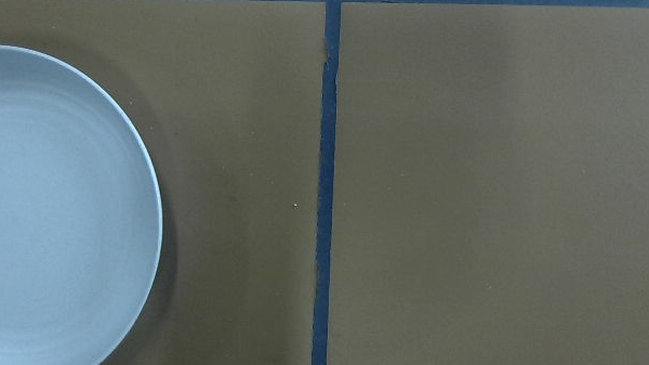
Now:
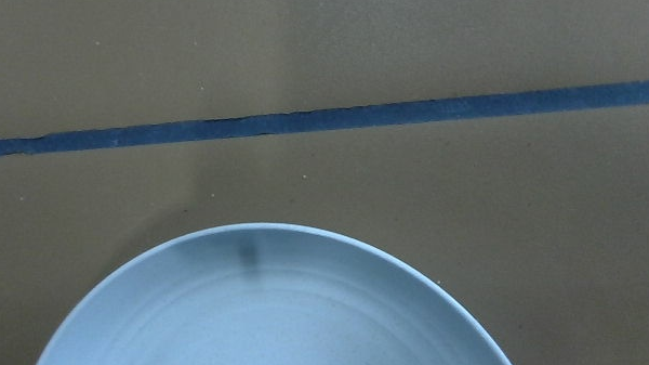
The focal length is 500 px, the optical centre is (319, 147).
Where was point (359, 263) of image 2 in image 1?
[71, 81]
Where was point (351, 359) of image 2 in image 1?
[66, 145]
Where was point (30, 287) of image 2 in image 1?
out of view
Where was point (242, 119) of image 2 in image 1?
out of view
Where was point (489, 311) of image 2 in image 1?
[158, 123]
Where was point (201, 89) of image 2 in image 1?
out of view
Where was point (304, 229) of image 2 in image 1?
[34, 54]
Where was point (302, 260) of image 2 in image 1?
[36, 77]
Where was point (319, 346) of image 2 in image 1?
[47, 136]
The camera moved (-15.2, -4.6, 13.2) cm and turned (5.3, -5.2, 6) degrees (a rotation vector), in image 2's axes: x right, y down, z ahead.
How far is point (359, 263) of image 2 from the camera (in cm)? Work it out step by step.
In image 1: (71, 81)
Lens distortion: small
Without the rotation = (71, 81) rotated by (-5.3, 5.2, -6) degrees = (124, 152)
Shift in x = 124 - 359 = -235 px
Pixels from centre = 124 - 319 = -195 px
Depth = (focal length * move right - pixels from centre * move ahead) / shift = (500 * (-15.2) - (-195) * 13.2) / (-235) = (-7600 - (-2574)) / (-235) = -5026 / (-235) = 21.4 cm
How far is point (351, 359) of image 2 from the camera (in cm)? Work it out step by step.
In image 1: (66, 145)
Lens distortion: small
Without the rotation = (66, 145) rotated by (-5.3, 5.2, -6) degrees = (123, 214)
Shift in x = 123 - 351 = -228 px
Pixels from centre = 123 - 319 = -196 px
Depth = (focal length * move right - pixels from centre * move ahead) / shift = (500 * (-15.2) - (-196) * 13.2) / (-228) = (-7600 - (-2587.2)) / (-228) = -5012.8 / (-228) = 22.0 cm
